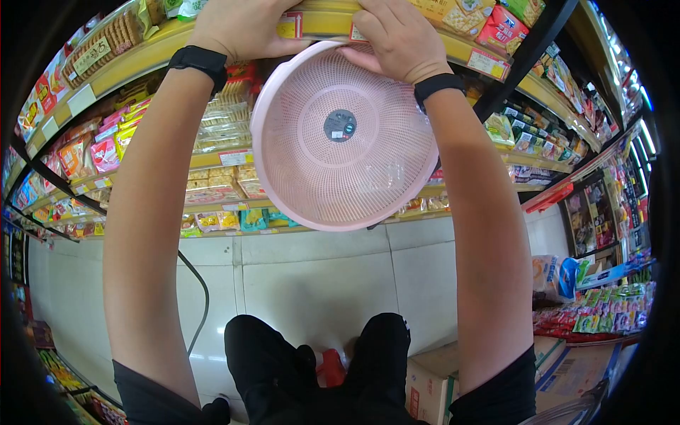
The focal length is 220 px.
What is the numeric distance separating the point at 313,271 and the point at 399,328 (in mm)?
521

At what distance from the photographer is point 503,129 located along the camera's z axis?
0.46 metres

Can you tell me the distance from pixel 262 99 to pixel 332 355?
1021 mm

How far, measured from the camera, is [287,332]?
90.0 centimetres

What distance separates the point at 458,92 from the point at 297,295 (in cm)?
98.9

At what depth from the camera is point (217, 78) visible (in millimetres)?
165

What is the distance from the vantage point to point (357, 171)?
1.394 feet

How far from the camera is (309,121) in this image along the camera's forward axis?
35.5cm

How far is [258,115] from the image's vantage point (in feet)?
0.76

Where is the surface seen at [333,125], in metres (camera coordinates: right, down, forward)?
(0.001, -0.149, 0.372)

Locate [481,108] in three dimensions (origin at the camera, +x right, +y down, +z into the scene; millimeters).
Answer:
(293, -198, 323)

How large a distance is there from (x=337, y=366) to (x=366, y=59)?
1014 mm

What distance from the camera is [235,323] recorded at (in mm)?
525

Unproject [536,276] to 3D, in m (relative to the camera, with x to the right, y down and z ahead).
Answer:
(1.255, 0.420, 0.847)

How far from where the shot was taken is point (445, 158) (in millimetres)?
206

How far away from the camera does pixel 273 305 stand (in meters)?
0.93

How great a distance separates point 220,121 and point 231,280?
34.14 inches

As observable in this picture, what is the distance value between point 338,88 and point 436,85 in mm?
183
